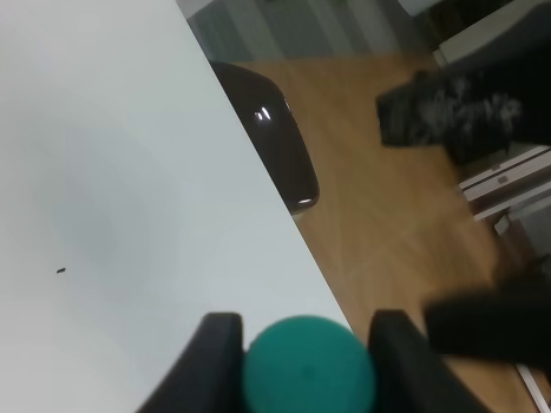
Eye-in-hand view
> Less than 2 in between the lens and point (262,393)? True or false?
False
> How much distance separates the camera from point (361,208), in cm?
248.6 cm
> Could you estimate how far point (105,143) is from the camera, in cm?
47.1 cm
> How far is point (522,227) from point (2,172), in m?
3.687 m
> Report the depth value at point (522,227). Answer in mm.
3789 mm
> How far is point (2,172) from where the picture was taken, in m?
0.404 m
